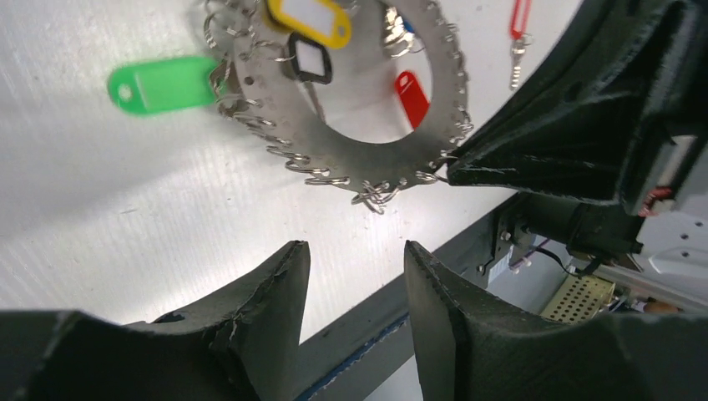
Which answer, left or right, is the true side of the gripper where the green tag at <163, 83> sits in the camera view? left
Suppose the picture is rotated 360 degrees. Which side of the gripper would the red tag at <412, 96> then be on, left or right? right
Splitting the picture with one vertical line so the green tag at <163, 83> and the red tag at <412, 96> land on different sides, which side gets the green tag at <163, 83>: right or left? left
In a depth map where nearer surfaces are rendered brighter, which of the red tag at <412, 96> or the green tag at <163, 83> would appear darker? the red tag
